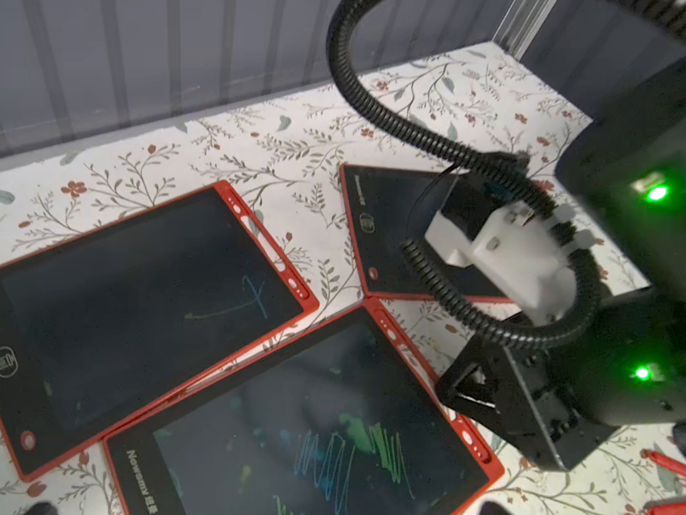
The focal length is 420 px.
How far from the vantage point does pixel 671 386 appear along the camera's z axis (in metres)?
0.19

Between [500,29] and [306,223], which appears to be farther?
[500,29]

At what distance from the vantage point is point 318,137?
448mm

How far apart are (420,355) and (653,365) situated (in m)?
0.16

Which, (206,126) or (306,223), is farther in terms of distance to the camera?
(206,126)

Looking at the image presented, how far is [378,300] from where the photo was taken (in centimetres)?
35.0

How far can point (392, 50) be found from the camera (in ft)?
1.93

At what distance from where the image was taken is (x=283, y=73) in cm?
49.4

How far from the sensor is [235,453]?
25.0cm

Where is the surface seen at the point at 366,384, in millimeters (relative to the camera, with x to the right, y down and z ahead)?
(15, 85, 304)

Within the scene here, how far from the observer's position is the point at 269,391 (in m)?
0.28

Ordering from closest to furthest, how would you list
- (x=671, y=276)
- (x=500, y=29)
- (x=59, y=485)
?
(x=671, y=276)
(x=59, y=485)
(x=500, y=29)

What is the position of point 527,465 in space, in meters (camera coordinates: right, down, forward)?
(0.122, 0.134, 0.312)

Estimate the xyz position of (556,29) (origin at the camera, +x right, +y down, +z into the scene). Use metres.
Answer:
(0.292, -0.300, 0.686)

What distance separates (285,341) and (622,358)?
19.0cm

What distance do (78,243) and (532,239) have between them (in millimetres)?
300

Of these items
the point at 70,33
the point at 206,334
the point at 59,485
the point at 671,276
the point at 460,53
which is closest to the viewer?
the point at 671,276

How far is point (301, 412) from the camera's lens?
27.9 cm

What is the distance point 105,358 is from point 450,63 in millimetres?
546

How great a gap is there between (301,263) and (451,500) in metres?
0.19

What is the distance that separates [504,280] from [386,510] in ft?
0.48

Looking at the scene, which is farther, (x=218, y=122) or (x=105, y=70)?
(x=218, y=122)

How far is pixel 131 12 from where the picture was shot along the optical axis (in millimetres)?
340
